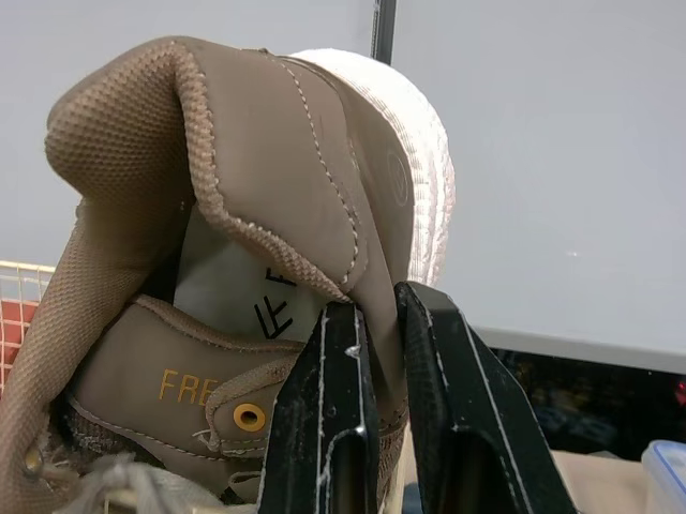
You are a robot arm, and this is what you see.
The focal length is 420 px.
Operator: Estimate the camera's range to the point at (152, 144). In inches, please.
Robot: 2.8 inches.
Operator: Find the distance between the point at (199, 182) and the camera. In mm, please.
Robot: 66 millimeters.
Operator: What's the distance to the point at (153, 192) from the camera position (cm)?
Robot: 8.1 centimeters.
